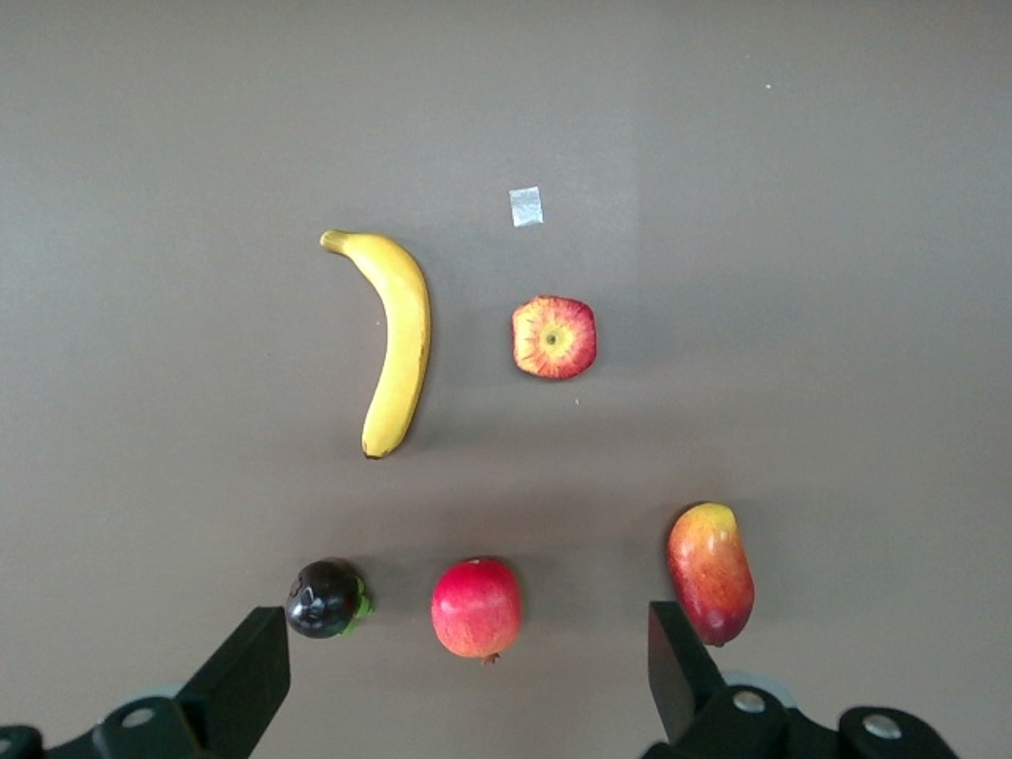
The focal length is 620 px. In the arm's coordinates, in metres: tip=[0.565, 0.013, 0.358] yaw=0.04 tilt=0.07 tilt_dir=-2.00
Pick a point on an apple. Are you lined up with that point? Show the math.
Apple: pixel (554, 337)
Spot straight below the gripper: (512, 396)
Error right in the picture: about 0.034 m
Error up in the picture: about 0.054 m
Picture right, in the arm's axes = (cos(yaw), sin(yaw)) = (cos(0.04), sin(0.04)) = (0.999, 0.040)
Picture up, in the arm's axes = (-sin(yaw), cos(yaw)) = (-0.040, 0.999)
Move = error right * picture right + error up * picture up = 0.034 * (0.999, 0.040) + 0.054 * (-0.040, 0.999) = (0.032, 0.055) m
Goal = tip + move = (0.565, 0.013) + (0.032, 0.055) = (0.597, 0.068) m
Length of the move = sqrt(0.032^2 + 0.055^2) = 0.064 m
Lined up (within 0.02 m)? 0.064 >= 0.02, so no
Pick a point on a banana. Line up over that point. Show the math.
Banana: pixel (392, 340)
Spot straight below the gripper: (512, 396)
Error right in the picture: about -0.093 m
Error up in the picture: about 0.052 m
Picture right, in the arm's axes = (cos(yaw), sin(yaw)) = (cos(0.04), sin(0.04)) = (0.999, 0.040)
Picture up, in the arm's axes = (-sin(yaw), cos(yaw)) = (-0.040, 0.999)
Move = error right * picture right + error up * picture up = -0.093 * (0.999, 0.040) + 0.052 * (-0.040, 0.999) = (-0.095, 0.048) m
Goal = tip + move = (0.565, 0.013) + (-0.095, 0.048) = (0.470, 0.061) m
Length of the move = sqrt((-0.095)^2 + 0.048^2) = 0.106 m
Lined up before the move (within 0.02 m)? 0.106 >= 0.02, so no
